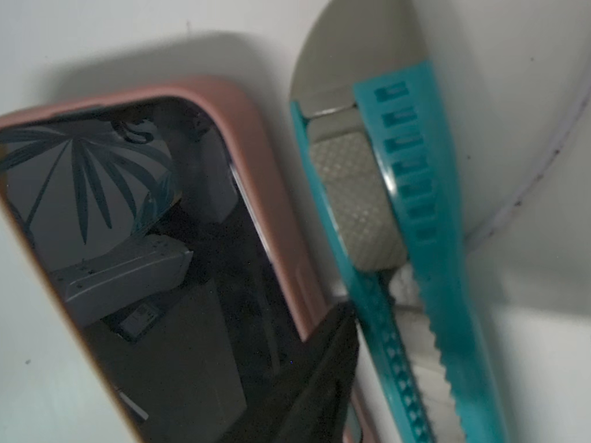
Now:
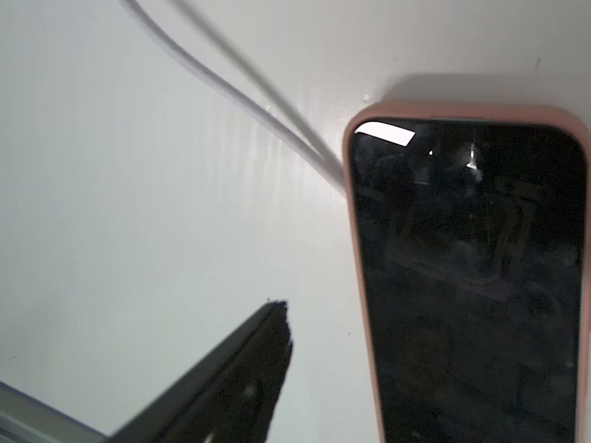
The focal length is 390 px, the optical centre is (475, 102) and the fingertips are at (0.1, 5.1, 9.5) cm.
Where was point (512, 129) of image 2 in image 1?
[134, 109]
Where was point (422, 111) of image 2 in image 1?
[45, 111]
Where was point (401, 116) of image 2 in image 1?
[24, 121]
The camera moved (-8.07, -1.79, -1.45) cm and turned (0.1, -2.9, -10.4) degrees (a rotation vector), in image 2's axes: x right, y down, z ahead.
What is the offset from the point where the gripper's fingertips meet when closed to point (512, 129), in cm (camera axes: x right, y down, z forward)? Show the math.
In image 1: (134, 109)
Lens distortion: small
Corrected for the turn = (134, 109) rotated by (-0.1, 2.9, 10.4) degrees = (171, 52)
Parallax in x = 171 - 512 = -341 px
Pixels from centre = 171 - 475 = -304 px
Depth = (focal length · move right - pixels from centre · move ahead) / parallax = (390 · (-8.07) - (-304) · (-1.45)) / (-341) = (-3147.3 - 440.8) / (-341) = -3588.1 / (-341) = 10.5 cm
Right of the camera = (x - centre x) · depth / focal length = (512 - 475) · 10.5 / 390 = 1.0 cm
Down from the camera = (y - centre y) · depth / focal length = (129 - 102) · 10.5 / 390 = 0.7 cm
Offset = (right, down, depth) - fingertips = (1.0, 0.7, 10.5) - (0.1, 5.1, 9.5) = (0.9, -4.4, 1.0) cm
Between the fingers? no
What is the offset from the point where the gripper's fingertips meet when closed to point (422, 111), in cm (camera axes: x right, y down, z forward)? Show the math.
In image 1: (45, 111)
Lens distortion: small
Corrected for the turn = (45, 111) rotated by (-0.1, 2.9, 10.4) degrees = (91, 39)
Parallax in x = 91 - 422 = -331 px
Pixels from centre = 91 - 475 = -384 px
Depth = (focal length · move right - pixels from centre · move ahead) / parallax = (390 · (-8.07) - (-384) · (-1.45)) / (-331) = (-3147.3 - 556.8) / (-331) = -3704.1 / (-331) = 11.2 cm
Right of the camera = (x - centre x) · depth / focal length = (422 - 475) · 11.2 / 390 = -1.5 cm
Down from the camera = (y - centre y) · depth / focal length = (111 - 102) · 11.2 / 390 = 0.3 cm
Offset = (right, down, depth) - fingertips = (-1.5, 0.3, 11.2) - (0.1, 5.1, 9.5) = (-1.6, -4.8, 1.7) cm
Between the fingers? no
